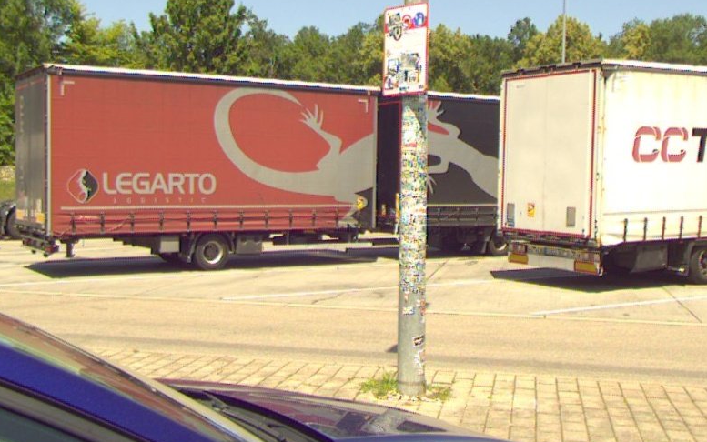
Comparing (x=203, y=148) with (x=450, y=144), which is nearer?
(x=203, y=148)

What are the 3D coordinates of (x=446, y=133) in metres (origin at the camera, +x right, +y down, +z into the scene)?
(2.25, -2.11, 22.47)

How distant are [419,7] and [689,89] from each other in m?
12.5

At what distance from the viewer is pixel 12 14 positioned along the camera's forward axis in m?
40.5

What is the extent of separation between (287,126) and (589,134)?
22.2 feet

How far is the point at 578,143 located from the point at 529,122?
123 centimetres

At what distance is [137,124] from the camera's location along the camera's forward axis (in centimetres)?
1795

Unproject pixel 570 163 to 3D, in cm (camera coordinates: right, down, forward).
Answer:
(390, -100, 1652)

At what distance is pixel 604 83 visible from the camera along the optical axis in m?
15.8

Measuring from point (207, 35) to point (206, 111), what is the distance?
84.6 feet

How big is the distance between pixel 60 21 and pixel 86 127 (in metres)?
25.2

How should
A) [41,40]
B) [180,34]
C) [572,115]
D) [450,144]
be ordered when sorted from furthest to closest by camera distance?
[180,34], [41,40], [450,144], [572,115]

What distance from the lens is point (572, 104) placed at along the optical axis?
646 inches

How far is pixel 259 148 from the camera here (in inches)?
770

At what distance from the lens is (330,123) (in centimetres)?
2054

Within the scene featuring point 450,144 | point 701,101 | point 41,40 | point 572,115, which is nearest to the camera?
point 572,115

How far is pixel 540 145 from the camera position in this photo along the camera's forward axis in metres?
17.1

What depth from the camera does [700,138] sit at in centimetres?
1777

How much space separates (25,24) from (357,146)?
974 inches

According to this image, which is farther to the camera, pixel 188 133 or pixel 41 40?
pixel 41 40

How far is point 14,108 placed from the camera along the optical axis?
18489 mm

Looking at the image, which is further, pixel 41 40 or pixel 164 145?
pixel 41 40

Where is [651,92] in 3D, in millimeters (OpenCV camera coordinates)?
(5445, -2269, 16861)
